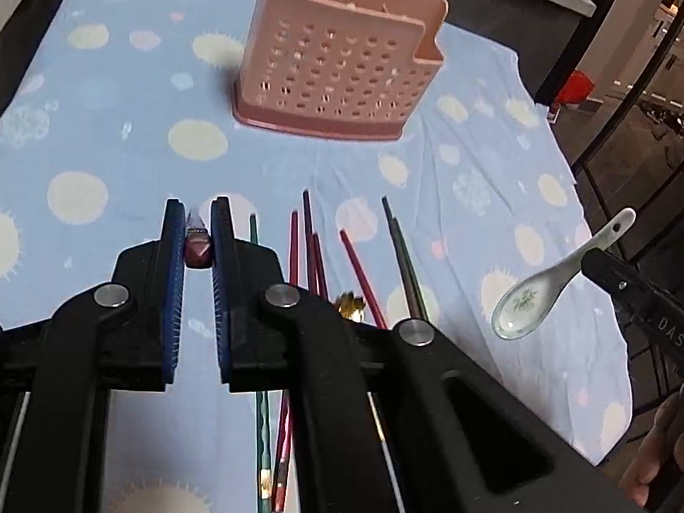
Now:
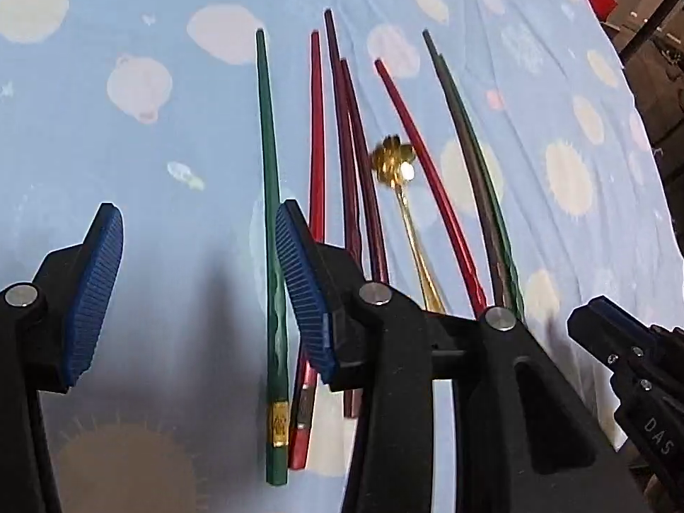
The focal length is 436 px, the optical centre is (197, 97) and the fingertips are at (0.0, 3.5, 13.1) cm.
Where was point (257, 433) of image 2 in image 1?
[251, 491]
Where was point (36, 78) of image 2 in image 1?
[86, 255]
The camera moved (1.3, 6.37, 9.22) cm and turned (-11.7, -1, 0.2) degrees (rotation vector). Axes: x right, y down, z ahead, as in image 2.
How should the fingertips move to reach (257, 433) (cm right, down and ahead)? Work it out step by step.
Match in image 1: (251, 491)
Lens distortion: too large to triangulate
Depth ≈ 13.8 cm
Right of the camera ≈ 2.5 cm
Down from the camera ≈ 13.7 cm
From the fingertips = (right, down, depth) - fingertips = (2.5, 13.7, 13.8) - (0.0, 3.5, 13.1) = (2.5, 10.2, 0.7) cm
If I closed now, would that point be between the fingertips? no
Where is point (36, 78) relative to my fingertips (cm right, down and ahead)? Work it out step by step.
Match in image 1: (86, 255)
Lens distortion: too large to triangulate
Depth ≈ 22.4 cm
Right of the camera ≈ -8.7 cm
Down from the camera ≈ -1.0 cm
From the fingertips = (right, down, depth) - fingertips = (-8.7, -1.0, 22.4) - (0.0, 3.5, 13.1) = (-8.7, -4.5, 9.3) cm
If I closed now, would that point be between the fingertips? no
